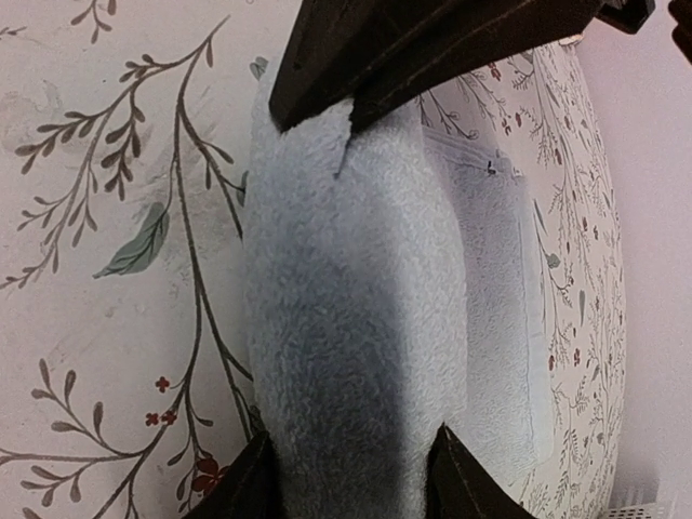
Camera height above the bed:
4.1 in.
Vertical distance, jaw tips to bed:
0.9 in.
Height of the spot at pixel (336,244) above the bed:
1.4 in.
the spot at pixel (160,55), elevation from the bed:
0.0 in.
